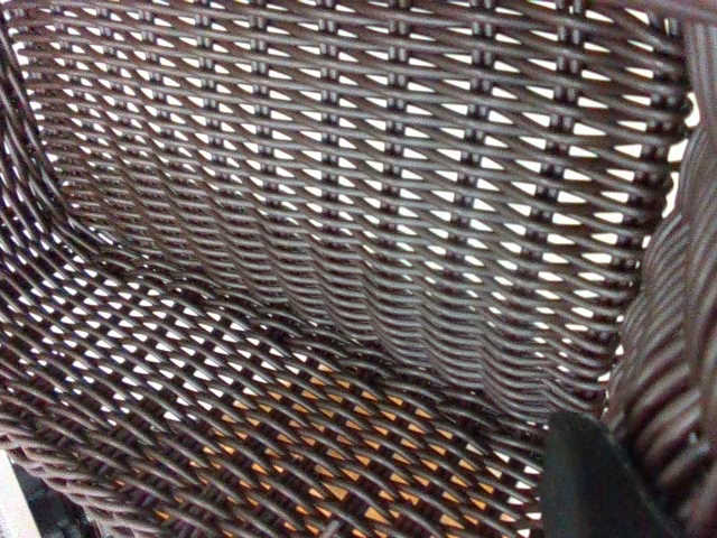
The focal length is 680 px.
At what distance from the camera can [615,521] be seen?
8.9 centimetres

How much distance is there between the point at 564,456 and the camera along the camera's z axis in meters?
0.109

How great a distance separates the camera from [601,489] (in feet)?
0.317

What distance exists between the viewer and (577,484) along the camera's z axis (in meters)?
0.099

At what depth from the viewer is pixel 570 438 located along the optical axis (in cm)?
11.1

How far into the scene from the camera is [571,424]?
115 millimetres
